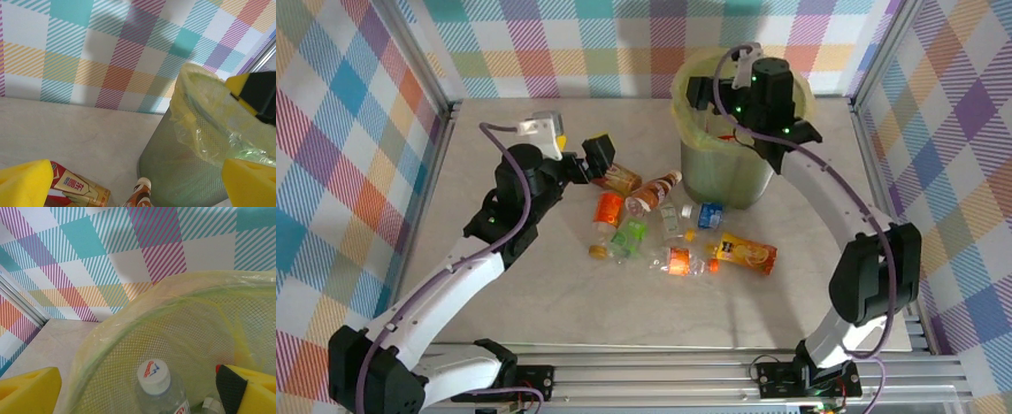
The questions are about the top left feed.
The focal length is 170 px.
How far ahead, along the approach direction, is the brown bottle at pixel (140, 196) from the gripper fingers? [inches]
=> 5.7 in
